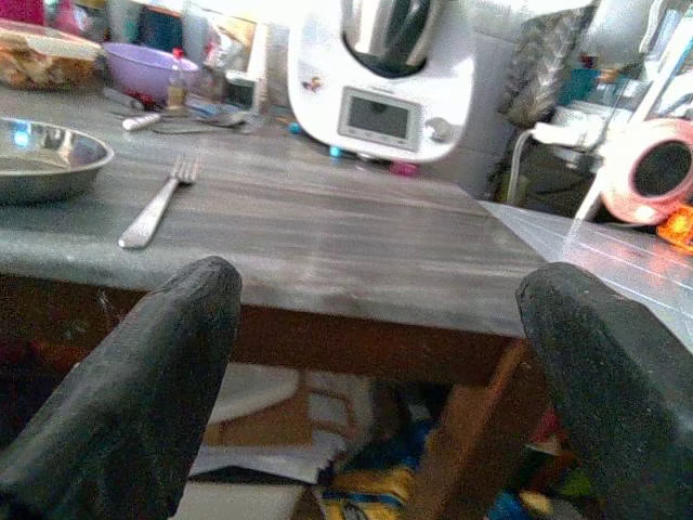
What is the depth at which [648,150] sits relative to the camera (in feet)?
1.977

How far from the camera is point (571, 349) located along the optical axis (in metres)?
0.081

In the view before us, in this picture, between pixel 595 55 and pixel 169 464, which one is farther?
pixel 595 55

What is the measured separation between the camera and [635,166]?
2.010 ft

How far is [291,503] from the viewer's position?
0.740m

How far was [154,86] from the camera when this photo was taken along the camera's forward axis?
0.660 meters

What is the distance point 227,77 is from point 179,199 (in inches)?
18.63

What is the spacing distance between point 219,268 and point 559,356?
0.071 m

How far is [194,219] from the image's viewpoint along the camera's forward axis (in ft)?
1.087

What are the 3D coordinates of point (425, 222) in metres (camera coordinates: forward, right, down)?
(0.460, 0.084, -0.035)

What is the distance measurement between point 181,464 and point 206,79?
0.816 metres

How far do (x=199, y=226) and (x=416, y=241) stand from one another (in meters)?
0.189

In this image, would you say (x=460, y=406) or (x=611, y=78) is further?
(x=611, y=78)

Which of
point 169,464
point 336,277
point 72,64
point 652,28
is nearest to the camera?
point 169,464

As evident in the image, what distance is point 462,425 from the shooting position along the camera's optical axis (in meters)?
0.421

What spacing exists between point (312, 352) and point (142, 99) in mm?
508

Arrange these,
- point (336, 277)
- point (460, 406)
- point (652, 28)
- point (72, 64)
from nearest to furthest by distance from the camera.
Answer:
point (336, 277) < point (460, 406) < point (72, 64) < point (652, 28)

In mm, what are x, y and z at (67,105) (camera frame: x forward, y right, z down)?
(546, -347, -188)

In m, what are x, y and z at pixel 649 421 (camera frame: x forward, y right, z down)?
(0.061, 0.043, 0.023)

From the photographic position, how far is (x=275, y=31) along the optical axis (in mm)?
812

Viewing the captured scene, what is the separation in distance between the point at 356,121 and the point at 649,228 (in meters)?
0.492

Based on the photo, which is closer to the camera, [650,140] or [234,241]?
[234,241]

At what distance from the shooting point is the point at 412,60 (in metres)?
0.681
